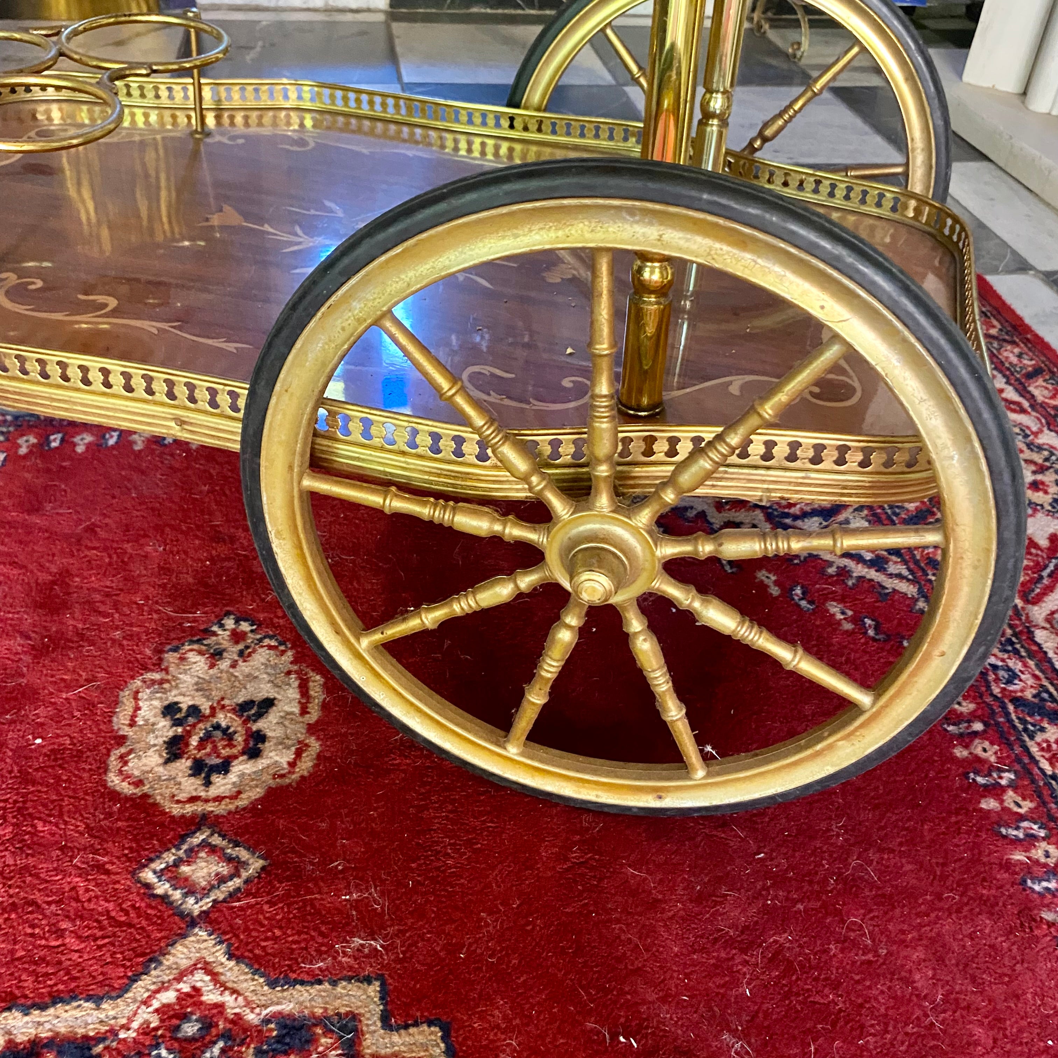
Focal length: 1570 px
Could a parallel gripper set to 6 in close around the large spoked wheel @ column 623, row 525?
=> No.
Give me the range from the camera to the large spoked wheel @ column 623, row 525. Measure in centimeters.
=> The depth is 63.9 cm.
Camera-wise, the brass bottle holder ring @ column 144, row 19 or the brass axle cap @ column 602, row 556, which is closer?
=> Should be the brass axle cap.
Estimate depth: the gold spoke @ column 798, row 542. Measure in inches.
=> It's roughly 24.7 in from the lens.
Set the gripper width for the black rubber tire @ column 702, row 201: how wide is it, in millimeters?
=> Roughly 267 mm.
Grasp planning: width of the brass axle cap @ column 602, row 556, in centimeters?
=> Around 4.7 cm across.
